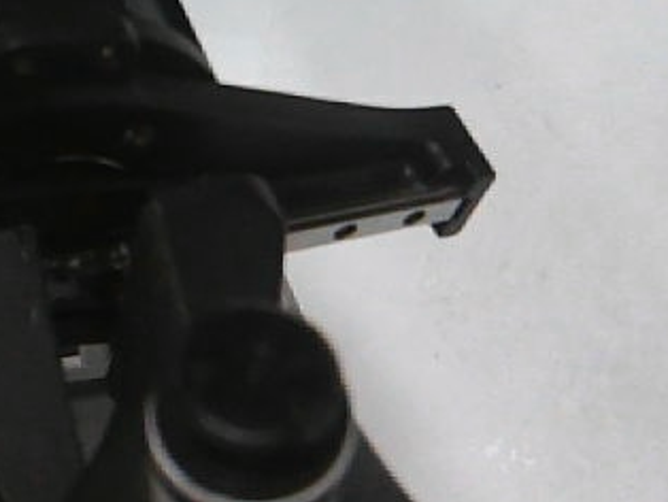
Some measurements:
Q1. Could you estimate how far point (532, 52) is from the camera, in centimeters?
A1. Around 40.6 centimeters

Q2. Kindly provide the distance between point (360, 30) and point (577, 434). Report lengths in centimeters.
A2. Around 21.4 centimeters

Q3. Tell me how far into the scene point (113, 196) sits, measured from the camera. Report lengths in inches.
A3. Around 6.2 inches

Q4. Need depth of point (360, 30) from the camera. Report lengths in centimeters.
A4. Around 46.4 centimeters

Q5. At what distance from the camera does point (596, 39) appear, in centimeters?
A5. Around 39.2 centimeters

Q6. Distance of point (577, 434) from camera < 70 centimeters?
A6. Yes

